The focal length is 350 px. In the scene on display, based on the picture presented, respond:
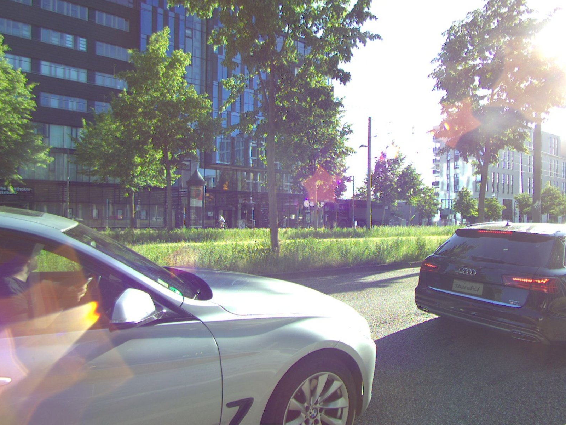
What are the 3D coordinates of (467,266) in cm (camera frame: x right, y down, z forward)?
(218, 62, 421)

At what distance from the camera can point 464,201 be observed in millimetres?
53663

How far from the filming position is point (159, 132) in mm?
18105

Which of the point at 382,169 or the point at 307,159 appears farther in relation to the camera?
the point at 382,169

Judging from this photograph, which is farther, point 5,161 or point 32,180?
point 32,180

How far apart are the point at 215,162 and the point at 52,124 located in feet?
60.1

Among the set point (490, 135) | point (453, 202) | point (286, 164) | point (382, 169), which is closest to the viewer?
point (490, 135)

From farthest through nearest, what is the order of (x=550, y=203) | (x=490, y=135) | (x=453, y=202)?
(x=550, y=203), (x=453, y=202), (x=490, y=135)

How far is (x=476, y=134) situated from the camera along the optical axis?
13.0 m

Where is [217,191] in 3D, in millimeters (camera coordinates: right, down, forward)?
(-10571, -3205, 55278)

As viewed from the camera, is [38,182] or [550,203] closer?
[38,182]

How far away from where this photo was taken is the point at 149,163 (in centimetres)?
2650

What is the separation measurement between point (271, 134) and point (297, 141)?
13296 mm

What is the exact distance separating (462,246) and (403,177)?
2486cm

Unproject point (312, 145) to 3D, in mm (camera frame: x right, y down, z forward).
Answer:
(1911, -4279, 23168)

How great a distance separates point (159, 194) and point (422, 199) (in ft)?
117

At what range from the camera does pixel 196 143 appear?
61.3ft

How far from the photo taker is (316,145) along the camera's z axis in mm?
22607

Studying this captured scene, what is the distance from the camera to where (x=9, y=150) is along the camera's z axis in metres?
22.9

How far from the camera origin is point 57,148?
3679cm

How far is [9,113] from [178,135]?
42.5 feet

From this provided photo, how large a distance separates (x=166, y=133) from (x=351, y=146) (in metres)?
12.0

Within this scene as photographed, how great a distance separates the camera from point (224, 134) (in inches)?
355
